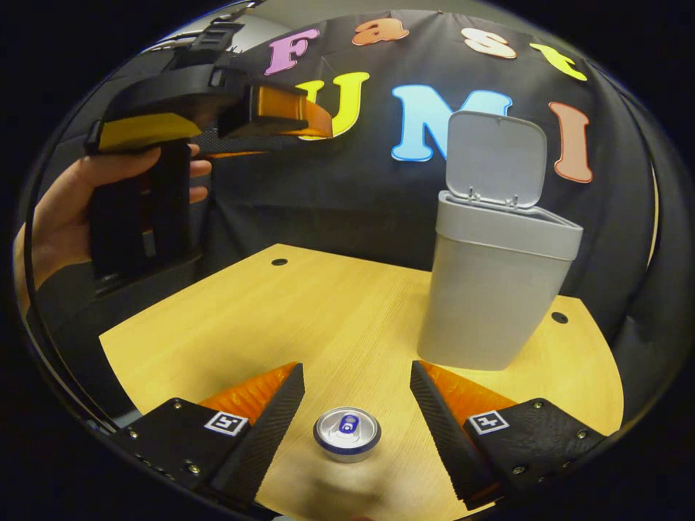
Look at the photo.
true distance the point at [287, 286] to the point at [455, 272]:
430 millimeters
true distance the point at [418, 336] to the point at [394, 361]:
81 millimeters
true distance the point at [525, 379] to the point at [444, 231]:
318 millimeters
